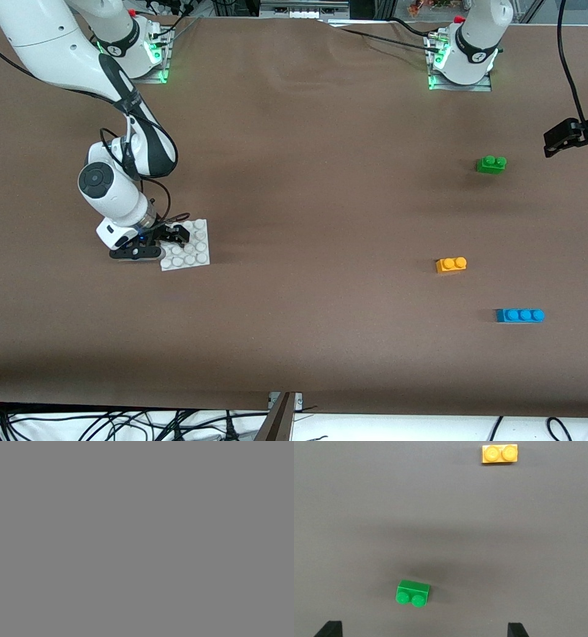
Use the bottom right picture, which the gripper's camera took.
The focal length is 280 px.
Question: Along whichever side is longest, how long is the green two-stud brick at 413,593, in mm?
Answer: 65mm

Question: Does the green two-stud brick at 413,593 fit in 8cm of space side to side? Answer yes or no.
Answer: Yes

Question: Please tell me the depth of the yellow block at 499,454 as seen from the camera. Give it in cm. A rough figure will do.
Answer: 49cm

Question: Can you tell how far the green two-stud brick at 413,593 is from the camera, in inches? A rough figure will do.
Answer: 22in

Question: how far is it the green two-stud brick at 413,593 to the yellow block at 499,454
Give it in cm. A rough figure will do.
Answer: 31cm

